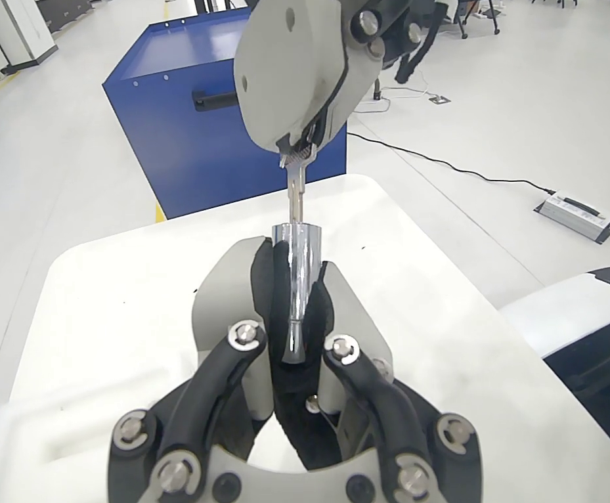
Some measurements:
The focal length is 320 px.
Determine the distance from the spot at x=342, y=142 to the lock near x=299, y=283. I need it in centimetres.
59.3 cm
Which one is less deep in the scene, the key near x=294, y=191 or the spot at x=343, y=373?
the spot at x=343, y=373
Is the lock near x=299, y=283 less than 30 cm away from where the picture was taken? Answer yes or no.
yes
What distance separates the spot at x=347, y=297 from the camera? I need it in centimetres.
10.9 cm
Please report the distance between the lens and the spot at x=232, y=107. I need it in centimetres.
54.5 cm
